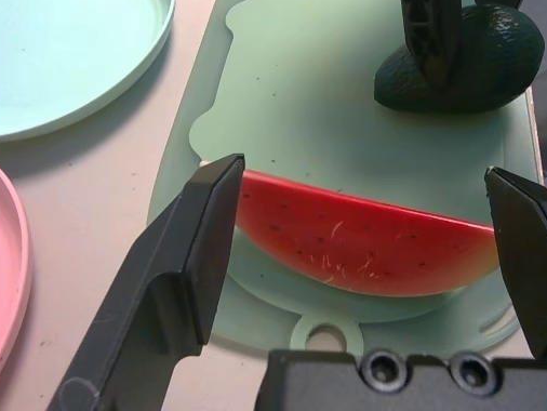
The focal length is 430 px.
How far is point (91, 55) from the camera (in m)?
0.286
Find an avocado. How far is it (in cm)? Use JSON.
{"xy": [498, 56], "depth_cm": 23.3}
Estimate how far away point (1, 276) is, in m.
0.210
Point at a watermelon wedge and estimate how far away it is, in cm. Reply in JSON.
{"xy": [355, 243], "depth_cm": 16.5}
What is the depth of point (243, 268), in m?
0.214
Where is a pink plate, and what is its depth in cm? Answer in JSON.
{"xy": [7, 233], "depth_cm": 21.8}
